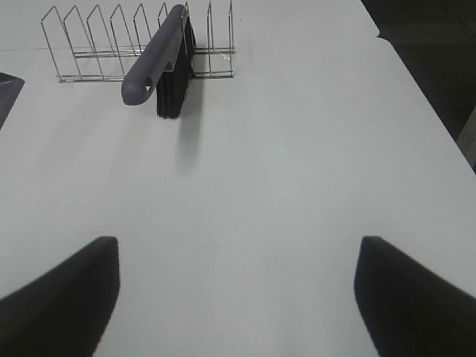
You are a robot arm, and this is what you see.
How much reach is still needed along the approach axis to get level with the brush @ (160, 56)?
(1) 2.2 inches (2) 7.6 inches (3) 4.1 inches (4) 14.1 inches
4
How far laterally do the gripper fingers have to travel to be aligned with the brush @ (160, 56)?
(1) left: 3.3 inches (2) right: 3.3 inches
1
